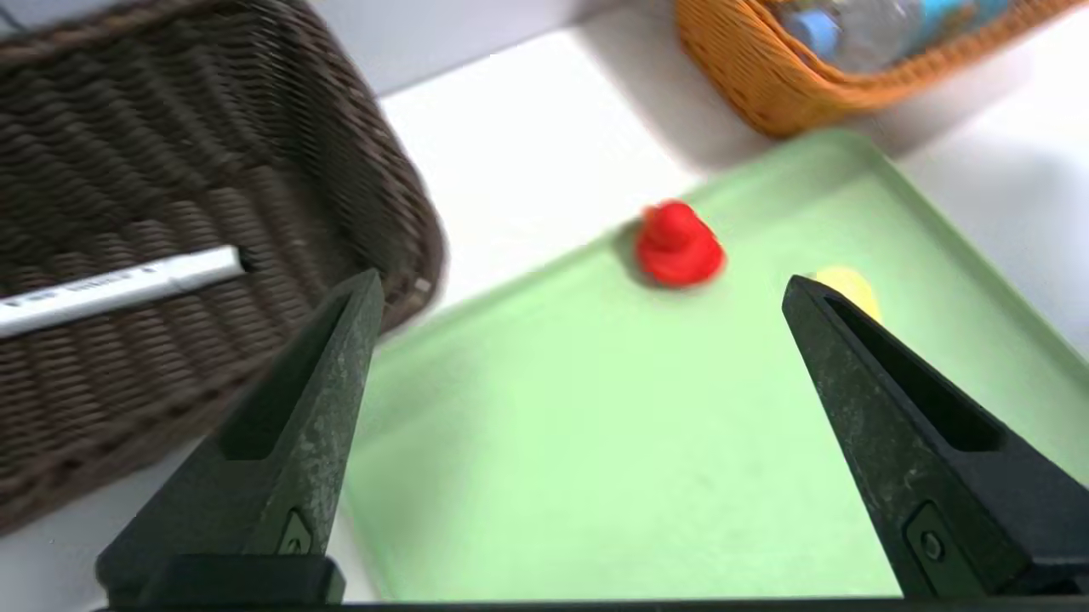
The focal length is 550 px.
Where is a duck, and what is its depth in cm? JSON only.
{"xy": [677, 245], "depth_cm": 30.1}
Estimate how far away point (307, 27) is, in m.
0.243
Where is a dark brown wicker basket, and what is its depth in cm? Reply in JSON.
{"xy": [171, 153], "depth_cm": 28.9}
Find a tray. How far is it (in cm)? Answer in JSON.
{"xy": [595, 476], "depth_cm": 27.9}
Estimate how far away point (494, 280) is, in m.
0.323
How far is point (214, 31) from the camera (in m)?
0.251
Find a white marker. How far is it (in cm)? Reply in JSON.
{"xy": [120, 287], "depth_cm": 27.1}
